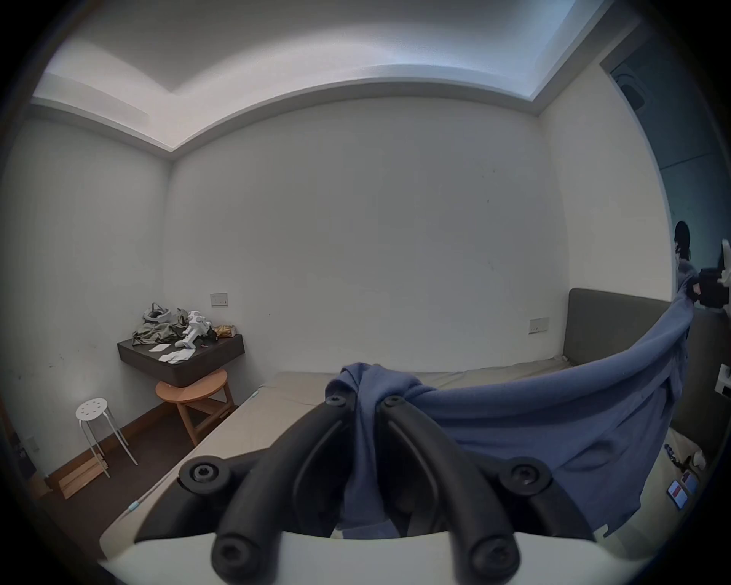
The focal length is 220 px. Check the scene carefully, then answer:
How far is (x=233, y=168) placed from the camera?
1244 mm

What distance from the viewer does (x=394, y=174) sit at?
3.741 ft

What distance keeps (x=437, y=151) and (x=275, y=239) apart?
1144 mm

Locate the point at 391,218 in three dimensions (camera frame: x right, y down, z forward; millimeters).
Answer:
(146, -426, 1168)

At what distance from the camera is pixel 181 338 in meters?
1.056

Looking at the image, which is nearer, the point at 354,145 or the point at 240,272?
the point at 354,145

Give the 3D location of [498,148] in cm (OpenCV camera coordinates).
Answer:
(86.9, -94.9, 103.4)

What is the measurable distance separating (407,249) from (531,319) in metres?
0.927

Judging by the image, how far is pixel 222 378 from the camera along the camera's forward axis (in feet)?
3.157

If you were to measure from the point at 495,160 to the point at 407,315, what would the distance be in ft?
3.779

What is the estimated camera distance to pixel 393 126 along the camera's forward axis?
1106 millimetres

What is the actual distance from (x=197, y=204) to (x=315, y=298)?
129.2 cm

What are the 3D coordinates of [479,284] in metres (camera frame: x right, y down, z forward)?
(0.663, -0.051, 1.144)

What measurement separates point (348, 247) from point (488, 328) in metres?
0.958

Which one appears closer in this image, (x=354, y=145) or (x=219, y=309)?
(x=354, y=145)

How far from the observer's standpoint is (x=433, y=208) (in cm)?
113.6

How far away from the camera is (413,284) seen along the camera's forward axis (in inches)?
46.79

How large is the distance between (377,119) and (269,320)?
1.493m

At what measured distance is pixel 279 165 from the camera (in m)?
1.206

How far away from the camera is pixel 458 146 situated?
107.1 centimetres

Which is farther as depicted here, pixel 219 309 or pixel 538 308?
pixel 219 309
